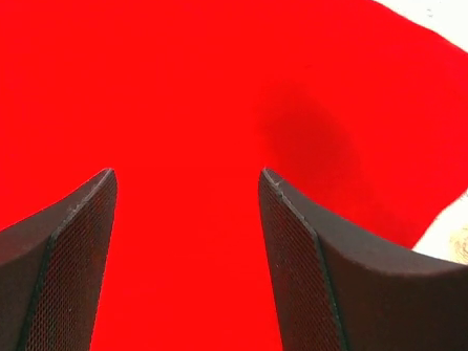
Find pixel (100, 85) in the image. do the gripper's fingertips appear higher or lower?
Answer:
lower
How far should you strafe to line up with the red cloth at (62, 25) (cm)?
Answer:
8.8 centimetres left
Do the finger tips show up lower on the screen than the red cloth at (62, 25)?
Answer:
yes
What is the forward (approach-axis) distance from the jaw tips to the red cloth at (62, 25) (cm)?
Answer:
15.5 centimetres
